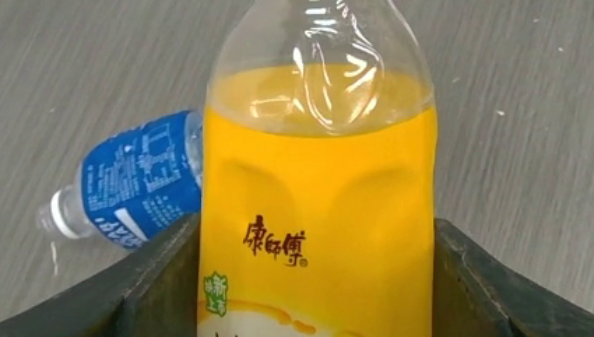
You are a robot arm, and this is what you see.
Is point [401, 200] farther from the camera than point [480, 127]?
nope
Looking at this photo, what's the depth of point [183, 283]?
12.2 cm
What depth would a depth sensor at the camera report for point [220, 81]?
11.9 cm
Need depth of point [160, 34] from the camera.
43.7 cm
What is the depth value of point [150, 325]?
9.9 cm
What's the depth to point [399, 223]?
11.6 cm
